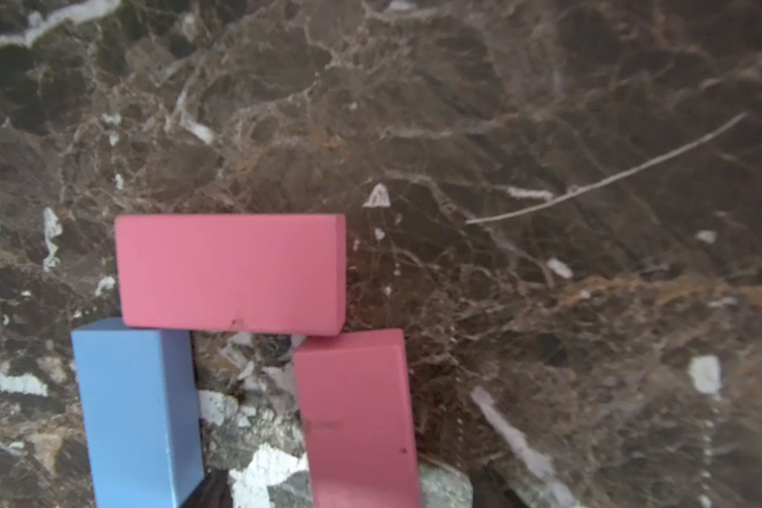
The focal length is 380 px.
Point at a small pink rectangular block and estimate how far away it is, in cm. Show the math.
Location: (250, 272)
Edges: (118, 274), (345, 274)
Apparent size = 345 - 118 = 227 px
Actual size ≈ 6.1 cm
Distance = focal length · actual size / apparent size = 380 · 6.1 / 227 = 10.2 cm
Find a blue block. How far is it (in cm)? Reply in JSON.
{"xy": [135, 366], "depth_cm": 10.4}
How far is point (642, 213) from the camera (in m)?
0.094
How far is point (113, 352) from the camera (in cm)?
10.5
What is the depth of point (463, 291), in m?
0.104
